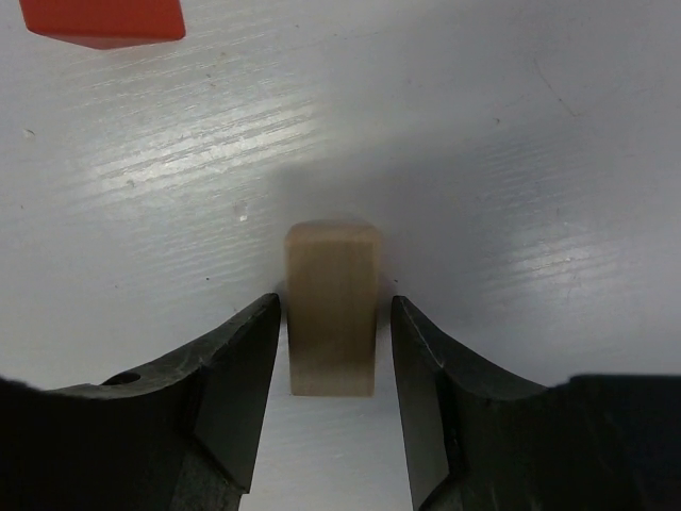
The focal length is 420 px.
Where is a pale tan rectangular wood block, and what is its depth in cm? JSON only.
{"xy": [332, 260], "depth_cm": 13.1}
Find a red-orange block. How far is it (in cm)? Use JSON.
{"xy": [93, 23], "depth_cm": 11.3}
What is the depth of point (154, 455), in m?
0.059
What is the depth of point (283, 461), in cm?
17.3
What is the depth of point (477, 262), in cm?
14.5
